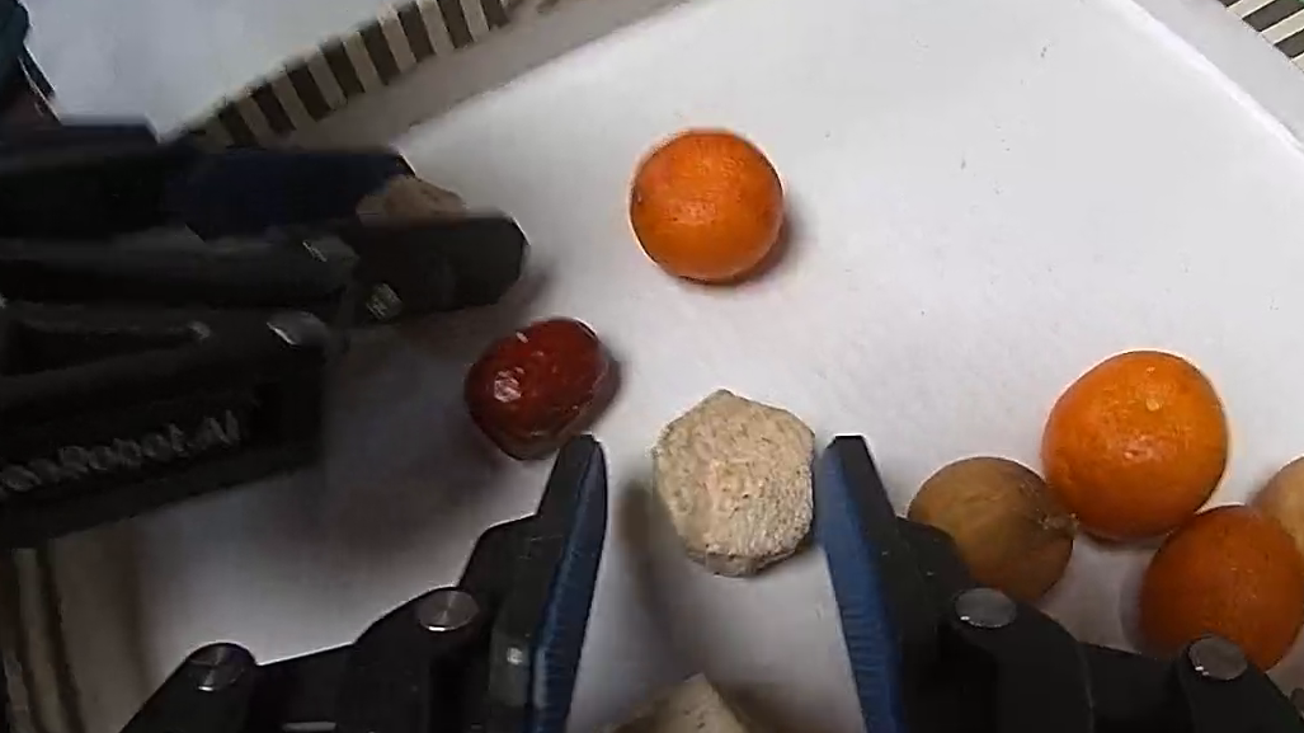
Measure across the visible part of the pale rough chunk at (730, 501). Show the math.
Real size ≈ 3.1 cm
Edge pixels: (728, 577), (735, 394)
Size in the image = √((735 - 728)² + (577 - 394)²) = 183 px
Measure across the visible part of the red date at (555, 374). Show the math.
Real size ≈ 2.8 cm
Edge pixels: (480, 430), (600, 341)
Size in the image = √((600 - 480)² + (430 - 341)²) = 149 px
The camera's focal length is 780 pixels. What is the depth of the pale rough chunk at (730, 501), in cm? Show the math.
Distance from the camera = focal length × real size / size in the image = 780 × 3.1 / 183 = 13.2 cm
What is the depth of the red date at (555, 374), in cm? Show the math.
Distance from the camera = focal length × real size / size in the image = 780 × 2.8 / 149 = 14.7 cm
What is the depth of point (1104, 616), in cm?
11.5
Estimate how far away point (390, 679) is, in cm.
6.4
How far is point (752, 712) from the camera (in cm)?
11.3
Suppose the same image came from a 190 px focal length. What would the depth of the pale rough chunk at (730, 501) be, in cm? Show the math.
Distance from the camera = focal length × real size / size in the image = 190 × 3.1 / 183 = 3.2 cm
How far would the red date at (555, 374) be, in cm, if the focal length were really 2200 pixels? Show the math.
Distance from the camera = focal length × real size / size in the image = 2200 × 2.8 / 149 = 41.3 cm
